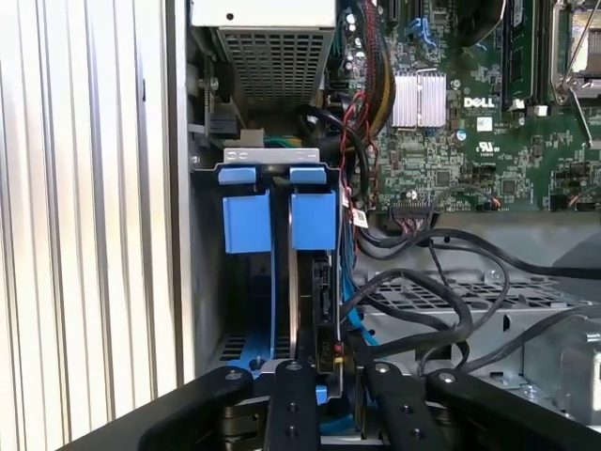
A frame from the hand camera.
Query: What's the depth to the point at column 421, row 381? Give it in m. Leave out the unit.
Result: 0.106
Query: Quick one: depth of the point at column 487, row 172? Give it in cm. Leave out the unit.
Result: 31.3
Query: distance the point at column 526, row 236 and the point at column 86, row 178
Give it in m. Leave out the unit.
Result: 0.389
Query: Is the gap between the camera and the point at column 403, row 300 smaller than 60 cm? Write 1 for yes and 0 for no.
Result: 1
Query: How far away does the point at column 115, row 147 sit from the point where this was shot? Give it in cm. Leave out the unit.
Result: 31.5
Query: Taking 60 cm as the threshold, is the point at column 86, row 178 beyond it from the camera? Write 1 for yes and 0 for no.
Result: 0
